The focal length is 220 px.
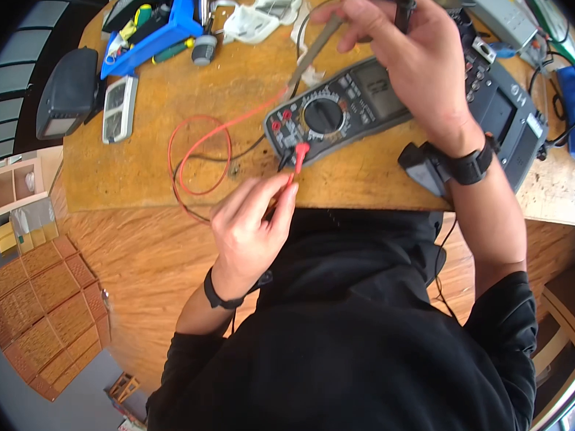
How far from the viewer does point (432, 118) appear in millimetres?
133

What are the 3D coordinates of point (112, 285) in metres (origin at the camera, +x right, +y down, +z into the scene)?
(-2.516, 0.935, 2.342)

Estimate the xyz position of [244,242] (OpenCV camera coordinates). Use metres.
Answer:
(-0.041, 0.026, 0.213)

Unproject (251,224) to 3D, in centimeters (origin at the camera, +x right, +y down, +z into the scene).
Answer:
(-3.4, 0.8, 21.1)

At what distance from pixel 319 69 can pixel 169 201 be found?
329mm

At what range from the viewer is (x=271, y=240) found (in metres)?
0.241

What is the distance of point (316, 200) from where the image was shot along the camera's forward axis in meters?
0.303

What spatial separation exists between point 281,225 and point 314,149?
3.71 inches

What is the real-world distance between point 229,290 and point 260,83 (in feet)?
0.939

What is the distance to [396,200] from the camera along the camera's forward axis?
10.74 inches

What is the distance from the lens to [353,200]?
28.9 centimetres

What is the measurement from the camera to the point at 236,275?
25.3 cm

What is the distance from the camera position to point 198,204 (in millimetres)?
352

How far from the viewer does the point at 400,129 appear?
245 millimetres

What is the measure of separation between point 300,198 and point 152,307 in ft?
7.952

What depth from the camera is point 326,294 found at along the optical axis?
0.887ft
